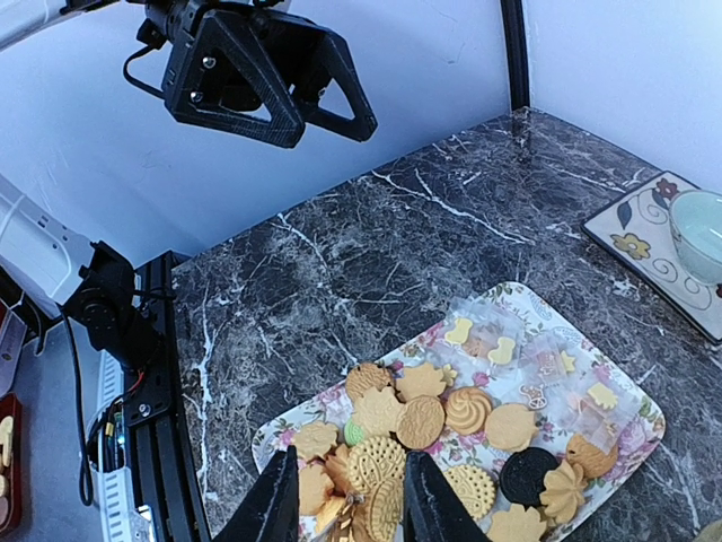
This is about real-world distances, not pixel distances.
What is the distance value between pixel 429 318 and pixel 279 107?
0.27m

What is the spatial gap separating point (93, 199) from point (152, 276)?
156mm

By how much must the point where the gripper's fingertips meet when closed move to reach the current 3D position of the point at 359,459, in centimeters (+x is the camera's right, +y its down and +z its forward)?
(0.6, 8.5, 16.7)

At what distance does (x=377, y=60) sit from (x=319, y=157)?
185mm

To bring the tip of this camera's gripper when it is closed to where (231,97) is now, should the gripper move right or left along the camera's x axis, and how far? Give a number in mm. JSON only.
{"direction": "left", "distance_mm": 70}

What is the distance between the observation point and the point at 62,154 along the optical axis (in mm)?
436

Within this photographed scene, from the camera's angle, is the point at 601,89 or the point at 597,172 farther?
the point at 601,89

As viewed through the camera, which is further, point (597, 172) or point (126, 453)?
point (597, 172)

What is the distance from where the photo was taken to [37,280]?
29.4cm

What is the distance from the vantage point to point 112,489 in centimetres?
30.7

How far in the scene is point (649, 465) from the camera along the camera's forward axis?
211 millimetres

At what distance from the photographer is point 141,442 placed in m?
0.34

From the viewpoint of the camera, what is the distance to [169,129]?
48.8 centimetres

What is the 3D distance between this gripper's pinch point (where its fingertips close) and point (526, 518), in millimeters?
200

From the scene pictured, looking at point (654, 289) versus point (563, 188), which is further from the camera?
point (563, 188)

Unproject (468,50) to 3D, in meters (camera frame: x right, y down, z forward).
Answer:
(0.212, -0.397, 0.595)

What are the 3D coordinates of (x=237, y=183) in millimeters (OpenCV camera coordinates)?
(-177, -138, 577)

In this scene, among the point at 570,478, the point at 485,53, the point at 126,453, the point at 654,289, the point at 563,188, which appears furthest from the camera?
the point at 485,53

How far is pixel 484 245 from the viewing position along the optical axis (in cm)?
42.5

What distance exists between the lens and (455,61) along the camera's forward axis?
0.60 metres

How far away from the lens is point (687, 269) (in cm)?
28.4

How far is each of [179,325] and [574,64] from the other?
0.74m

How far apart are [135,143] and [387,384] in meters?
0.47

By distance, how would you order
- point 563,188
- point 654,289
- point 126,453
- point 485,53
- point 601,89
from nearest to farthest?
1. point 654,289
2. point 126,453
3. point 563,188
4. point 601,89
5. point 485,53

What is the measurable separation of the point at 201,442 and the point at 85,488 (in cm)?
16.2

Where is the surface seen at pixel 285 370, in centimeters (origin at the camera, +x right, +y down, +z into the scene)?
(-6.5, 9.9, 37.4)

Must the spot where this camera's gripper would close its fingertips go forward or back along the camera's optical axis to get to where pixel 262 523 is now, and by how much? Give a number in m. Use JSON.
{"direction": "back", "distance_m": 0.032}
